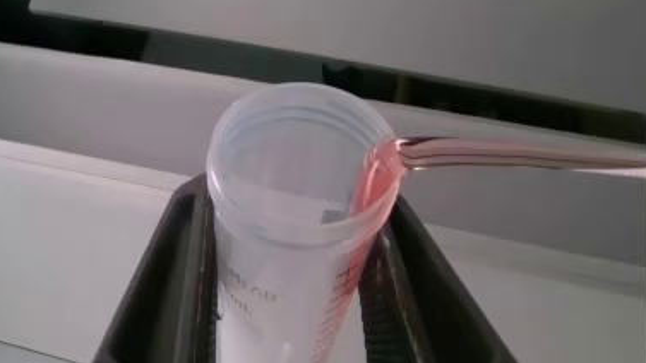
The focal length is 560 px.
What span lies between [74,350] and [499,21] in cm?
125.3

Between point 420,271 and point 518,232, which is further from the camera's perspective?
point 518,232

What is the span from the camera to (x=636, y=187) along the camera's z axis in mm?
1010

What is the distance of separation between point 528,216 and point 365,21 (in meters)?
0.670

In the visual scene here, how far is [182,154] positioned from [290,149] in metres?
1.051

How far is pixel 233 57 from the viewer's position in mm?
1492

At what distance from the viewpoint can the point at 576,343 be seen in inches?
32.24

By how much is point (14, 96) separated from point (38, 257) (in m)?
0.422

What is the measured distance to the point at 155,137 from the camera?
43.98 inches

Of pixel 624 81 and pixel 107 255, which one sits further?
pixel 624 81

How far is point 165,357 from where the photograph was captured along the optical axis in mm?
78

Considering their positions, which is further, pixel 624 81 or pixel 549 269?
pixel 624 81

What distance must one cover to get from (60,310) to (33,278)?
8.2 cm

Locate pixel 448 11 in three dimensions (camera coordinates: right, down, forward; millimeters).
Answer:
(300, -420, 1470)

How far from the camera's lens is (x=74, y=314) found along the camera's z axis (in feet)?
3.210

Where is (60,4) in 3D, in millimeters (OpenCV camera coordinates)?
(-720, -492, 1458)

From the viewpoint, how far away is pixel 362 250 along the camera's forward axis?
0.104m

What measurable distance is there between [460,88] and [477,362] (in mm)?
1465

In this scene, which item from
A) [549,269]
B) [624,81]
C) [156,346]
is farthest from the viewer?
[624,81]

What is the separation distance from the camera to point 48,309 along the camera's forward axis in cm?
98.2

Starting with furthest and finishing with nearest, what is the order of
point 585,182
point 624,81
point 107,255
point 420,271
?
point 624,81, point 585,182, point 107,255, point 420,271

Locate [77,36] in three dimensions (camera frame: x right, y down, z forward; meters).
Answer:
(-0.711, -0.424, 1.543)

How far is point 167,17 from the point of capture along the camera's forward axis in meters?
1.464
